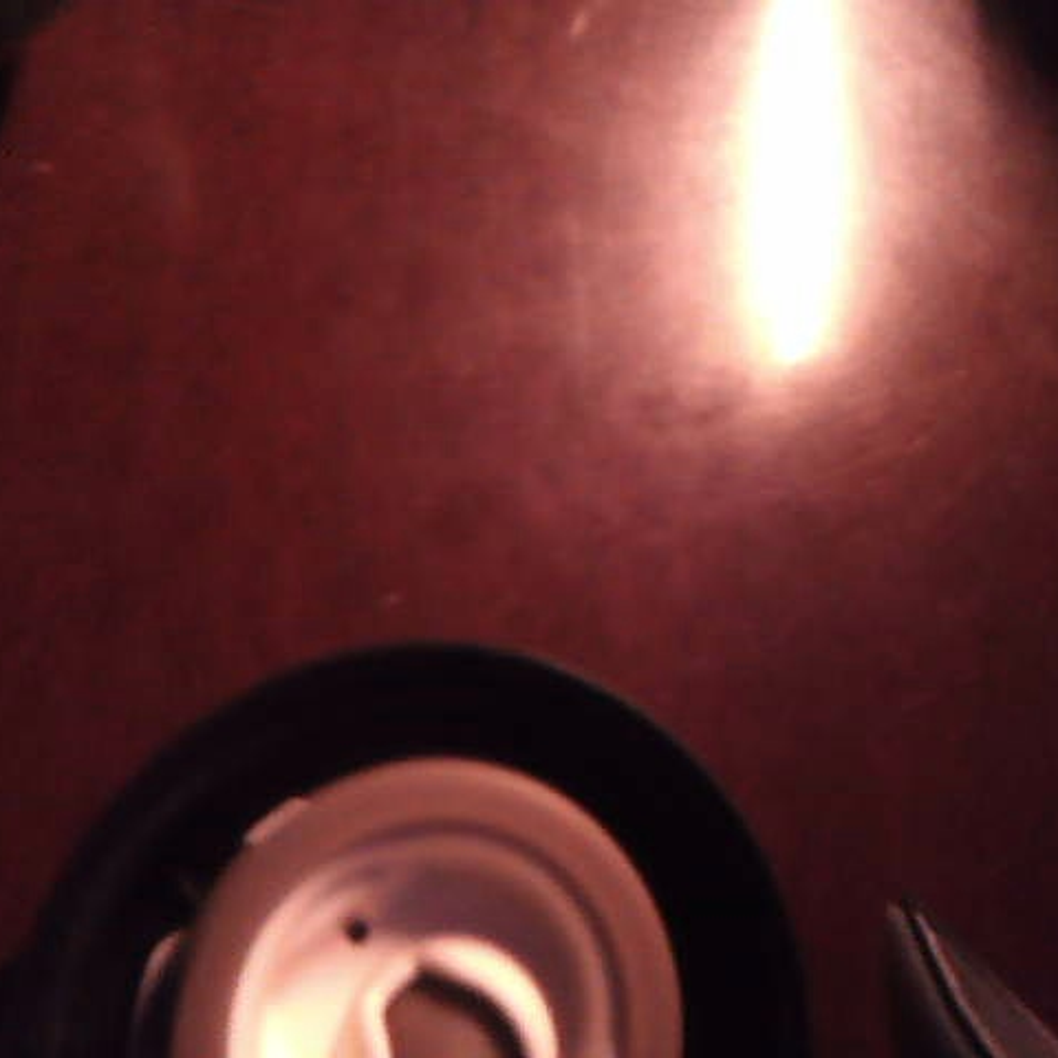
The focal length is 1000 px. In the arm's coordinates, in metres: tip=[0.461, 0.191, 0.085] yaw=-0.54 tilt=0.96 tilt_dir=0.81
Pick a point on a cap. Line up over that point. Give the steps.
Cap: at (433, 884)
Spot straight below the gripper: (503, 915)
Offset right in the image ≈ -0.008 m
Offset up in the image ≈ 0.002 m
Image right, in the arm's axes = (cos(yaw), sin(yaw)) = (cos(-0.54), sin(-0.54)) = (0.858, -0.514)
Image up, in the arm's axes = (-sin(yaw), cos(yaw)) = (0.514, 0.858)
Move = offset right * image right + offset up * image up = -0.008 * (0.858, -0.514) + 0.002 * (0.514, 0.858) = (-0.006, 0.006) m
Target = tip + move = (0.461, 0.191) + (-0.006, 0.006) = (0.455, 0.197) m
Distance to move = sqrt((-0.006)^2 + 0.006^2) = 0.008 m
Already lined up (within 0.02 m)? 0.008 < 0.02, so yes
